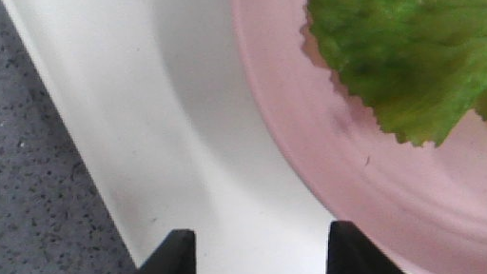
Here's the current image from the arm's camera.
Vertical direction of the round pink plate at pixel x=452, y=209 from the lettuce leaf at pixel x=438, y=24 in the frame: down
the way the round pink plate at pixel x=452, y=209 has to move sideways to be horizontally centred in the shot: left.
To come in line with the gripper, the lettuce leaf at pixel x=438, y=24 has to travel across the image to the left.
